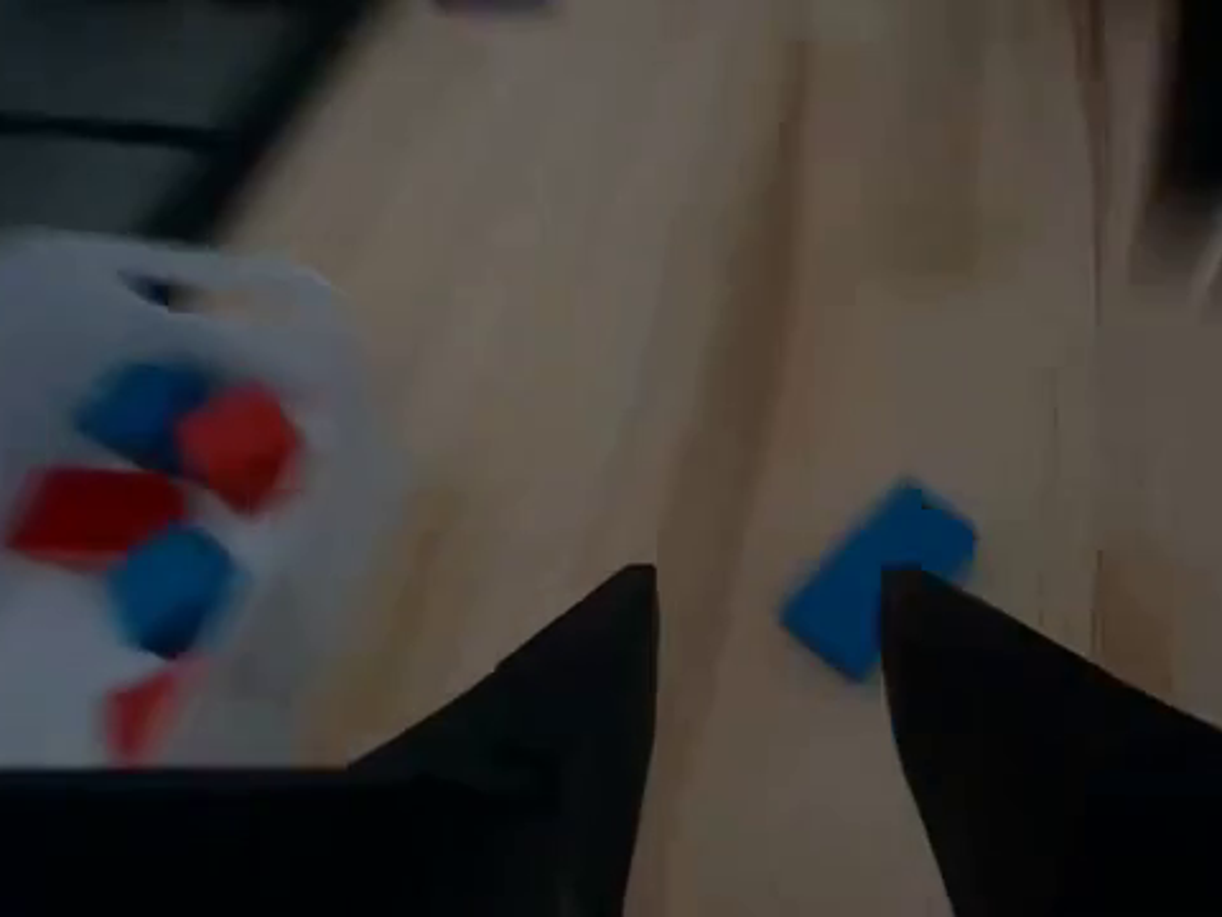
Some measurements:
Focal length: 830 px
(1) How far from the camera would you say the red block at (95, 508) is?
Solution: I'd say 28.4 centimetres.
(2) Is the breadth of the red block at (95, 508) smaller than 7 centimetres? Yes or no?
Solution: Yes
